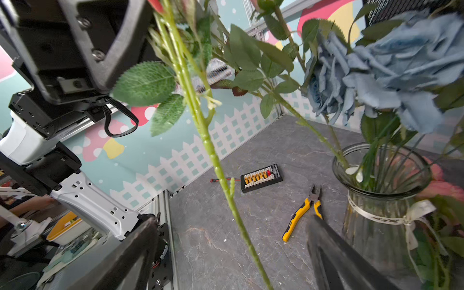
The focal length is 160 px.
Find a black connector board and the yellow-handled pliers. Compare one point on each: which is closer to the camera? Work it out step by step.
Black connector board: at (264, 176), depth ≈ 57.0 cm
Yellow-handled pliers: at (311, 200), depth ≈ 43.4 cm
Compare the depths: 43.4 < 57.0
Answer: yellow-handled pliers
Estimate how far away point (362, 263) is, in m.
0.062
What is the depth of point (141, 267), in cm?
8.4
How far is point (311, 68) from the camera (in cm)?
19.0
